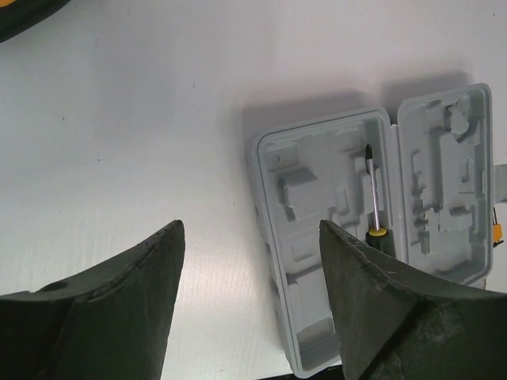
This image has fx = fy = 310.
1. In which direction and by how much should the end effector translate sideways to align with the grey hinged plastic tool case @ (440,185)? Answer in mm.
right: 176
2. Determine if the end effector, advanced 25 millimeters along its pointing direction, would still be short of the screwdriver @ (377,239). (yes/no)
Yes
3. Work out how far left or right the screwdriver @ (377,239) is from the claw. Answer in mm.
right: 104
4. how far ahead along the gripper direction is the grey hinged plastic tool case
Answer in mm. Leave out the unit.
105
